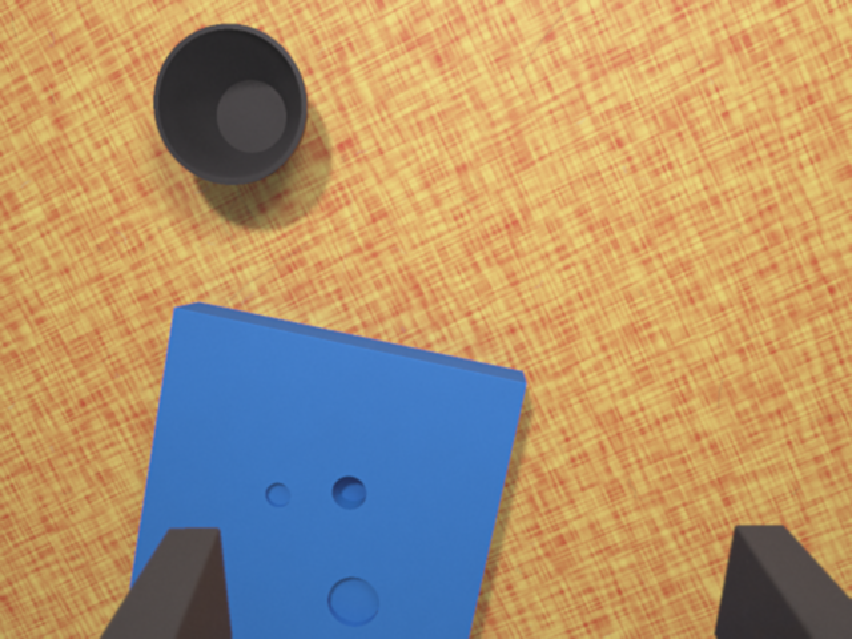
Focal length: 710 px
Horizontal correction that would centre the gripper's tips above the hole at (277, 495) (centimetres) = 14 centimeters
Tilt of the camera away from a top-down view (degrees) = 8°
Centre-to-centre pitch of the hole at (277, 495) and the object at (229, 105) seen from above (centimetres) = 21 centimeters
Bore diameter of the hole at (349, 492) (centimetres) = 2 centimeters
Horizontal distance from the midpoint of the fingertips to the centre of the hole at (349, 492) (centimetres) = 11 centimeters
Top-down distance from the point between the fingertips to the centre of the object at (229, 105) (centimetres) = 17 centimeters
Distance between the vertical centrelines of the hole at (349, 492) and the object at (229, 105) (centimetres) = 21 centimeters
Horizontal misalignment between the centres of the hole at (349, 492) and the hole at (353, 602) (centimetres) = 6 centimeters
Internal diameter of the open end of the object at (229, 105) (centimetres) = 7 centimeters
